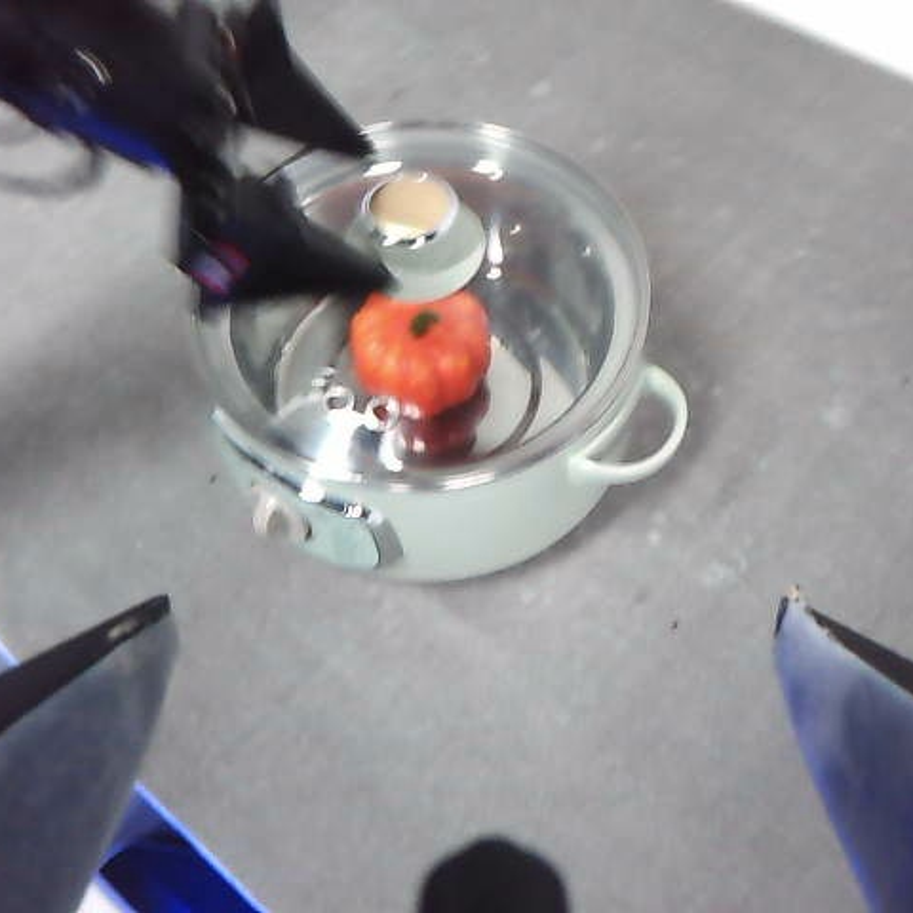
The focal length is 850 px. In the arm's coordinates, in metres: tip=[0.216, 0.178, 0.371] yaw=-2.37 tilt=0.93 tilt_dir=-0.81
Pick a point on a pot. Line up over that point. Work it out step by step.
Pot: at (461, 493)
Spot straight below the gripper: (454, 879)
Error right in the picture ≈ -0.003 m
Error up in the picture ≈ 0.146 m
Picture right, in the arm's axes = (cos(yaw), sin(yaw)) = (cos(-2.37), sin(-2.37)) = (-0.717, -0.697)
Picture up, in the arm's axes = (-sin(yaw), cos(yaw)) = (0.697, -0.717)
Move = error right · picture right + error up · picture up = -0.003 · (-0.717, -0.697) + 0.146 · (0.697, -0.717) = (0.104, -0.103) m
Goal = tip + move = (0.216, 0.178) + (0.104, -0.103) = (0.320, 0.075) m
Distance to move = √(0.104² + (-0.103)²) = 0.146 m
Lined up to begin with (within 0.02 m)? 0.146 ≥ 0.02, so no
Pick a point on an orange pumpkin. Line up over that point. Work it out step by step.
Orange pumpkin: at (419, 352)
Spot straight below the gripper: (454, 879)
Error right in the picture ≈ -0.027 m
Error up in the picture ≈ 0.248 m
Picture right, in the arm's axes = (cos(yaw), sin(yaw)) = (cos(-2.37), sin(-2.37)) = (-0.717, -0.697)
Picture up, in the arm's axes = (-sin(yaw), cos(yaw)) = (0.697, -0.717)
Move = error right · picture right + error up · picture up = -0.027 · (-0.717, -0.697) + 0.248 · (0.697, -0.717) = (0.192, -0.159) m
Goal = tip + move = (0.216, 0.178) + (0.192, -0.159) = (0.408, 0.019) m
Distance to move = √(0.192² + (-0.159)²) = 0.249 m
Lined up to begin with (within 0.02 m)? 0.249 ≥ 0.02, so no
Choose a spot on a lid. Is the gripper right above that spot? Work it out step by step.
Lid: at (560, 280)
Spot straight below the gripper: (454, 879)
Error right in the picture ≈ 0.054 m
Error up in the picture ≈ 0.314 m
Picture right, in the arm's axes = (cos(yaw), sin(yaw)) = (cos(-2.37), sin(-2.37)) = (-0.717, -0.697)
Picture up, in the arm's axes = (-sin(yaw), cos(yaw)) = (0.697, -0.717)
Move = error right · picture right + error up · picture up = 0.054 · (-0.717, -0.697) + 0.314 · (0.697, -0.717) = (0.180, -0.263) m
Goal = tip + move = (0.216, 0.178) + (0.180, -0.263) = (0.396, -0.085) m
Distance to move = √(0.180² + (-0.263)²) = 0.319 m
Lined up (within 0.02 m)? 0.319 ≥ 0.02, so no
